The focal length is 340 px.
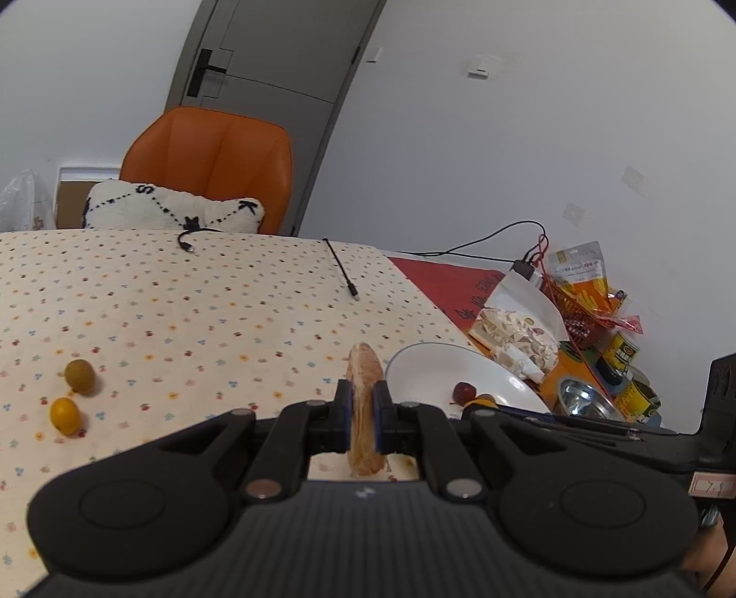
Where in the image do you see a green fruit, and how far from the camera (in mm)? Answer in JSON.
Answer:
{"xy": [79, 376], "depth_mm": 182}

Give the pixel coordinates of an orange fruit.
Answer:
(66, 415)

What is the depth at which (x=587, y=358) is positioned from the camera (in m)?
0.636

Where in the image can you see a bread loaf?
(365, 405)

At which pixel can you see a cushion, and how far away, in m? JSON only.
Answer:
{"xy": [175, 211], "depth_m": 0.705}

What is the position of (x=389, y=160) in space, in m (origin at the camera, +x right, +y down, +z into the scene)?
(0.106, -0.615, 1.338)

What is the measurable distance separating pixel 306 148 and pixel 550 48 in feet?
4.304

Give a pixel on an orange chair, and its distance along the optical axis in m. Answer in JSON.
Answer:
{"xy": [212, 161], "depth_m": 0.795}

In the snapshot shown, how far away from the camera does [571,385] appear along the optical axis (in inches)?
15.59

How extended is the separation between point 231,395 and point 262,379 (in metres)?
0.036

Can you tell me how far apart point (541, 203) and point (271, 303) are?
81.7cm

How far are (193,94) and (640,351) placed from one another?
1.893 m

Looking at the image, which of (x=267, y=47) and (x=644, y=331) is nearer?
(x=644, y=331)

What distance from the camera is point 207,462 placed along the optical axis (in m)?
0.064

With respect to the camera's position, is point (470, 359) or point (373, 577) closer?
point (373, 577)

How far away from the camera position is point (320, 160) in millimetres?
1756

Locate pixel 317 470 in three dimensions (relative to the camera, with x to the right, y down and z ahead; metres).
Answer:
(-0.034, 0.119, 0.228)

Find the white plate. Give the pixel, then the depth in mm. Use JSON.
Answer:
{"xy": [423, 368], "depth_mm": 346}

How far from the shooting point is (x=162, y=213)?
681 mm

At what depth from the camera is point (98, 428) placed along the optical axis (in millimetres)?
175

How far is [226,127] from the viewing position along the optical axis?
2.567ft

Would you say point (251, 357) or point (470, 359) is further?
point (470, 359)

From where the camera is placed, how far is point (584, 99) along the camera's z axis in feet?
2.245
